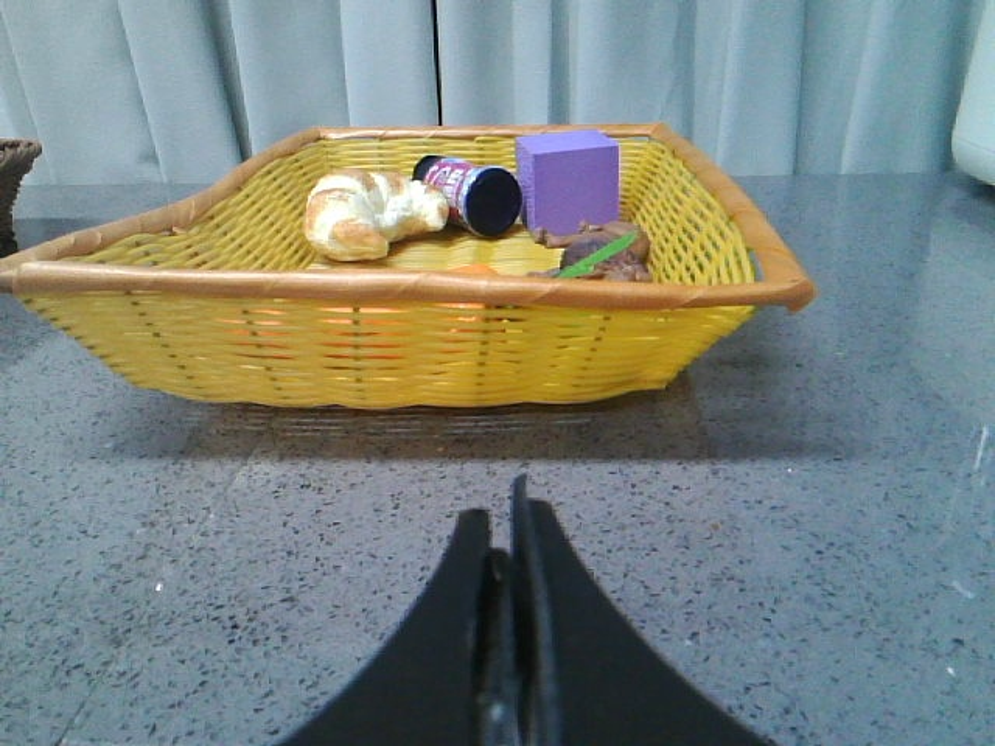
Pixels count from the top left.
Taking min over x of the image's centre point and the yellow basket at 202,296, which would be picked, the object or the centre?
Answer:
the object
Suppose the picture is reflected across a vertical line. Would the croissant then sit to the right or left of the purple block at 568,170?
Answer:
right
Would a left-to-right scan of this photo reach the croissant before the purple block at 568,170?
Answer:
yes
Turning the image 90 degrees clockwise, in which half would the yellow basket at 202,296 land, bottom or top?
Answer:
top
